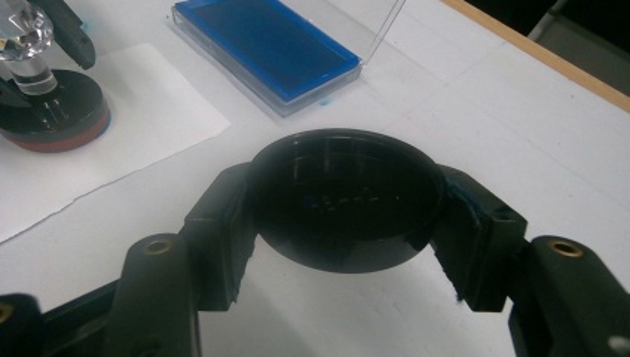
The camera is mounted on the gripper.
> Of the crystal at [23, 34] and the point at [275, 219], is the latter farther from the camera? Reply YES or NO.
NO.
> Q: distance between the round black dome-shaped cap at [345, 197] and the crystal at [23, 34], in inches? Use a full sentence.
The vector from the round black dome-shaped cap at [345, 197] to the crystal at [23, 34] has a length of 6.3 in.
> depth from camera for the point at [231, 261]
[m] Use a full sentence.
The range from the camera to the point at [231, 261] is 0.073 m.
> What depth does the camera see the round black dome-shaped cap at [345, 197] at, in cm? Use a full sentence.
Seen from the camera, the round black dome-shaped cap at [345, 197] lies at a depth of 10.1 cm.
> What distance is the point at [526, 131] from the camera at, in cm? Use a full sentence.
The camera is separated from the point at [526, 131] by 27.7 cm.
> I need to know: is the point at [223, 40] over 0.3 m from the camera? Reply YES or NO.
NO.
